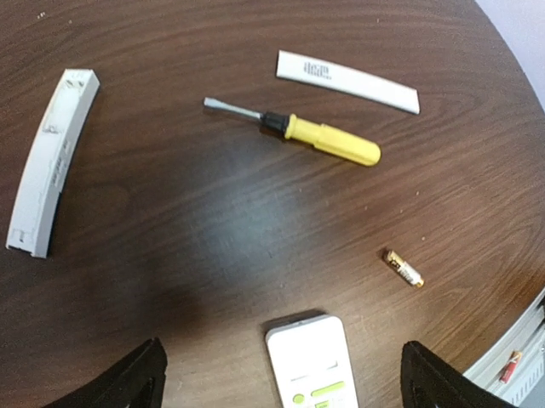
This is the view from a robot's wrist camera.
If this photo were rotated 180 degrees, would the gold-and-red battery at pixel 506,374 end up right of centre? -> no
Would pulling the gold-and-red battery at pixel 506,374 to the left bring it closer to the centre of the photo? -> yes
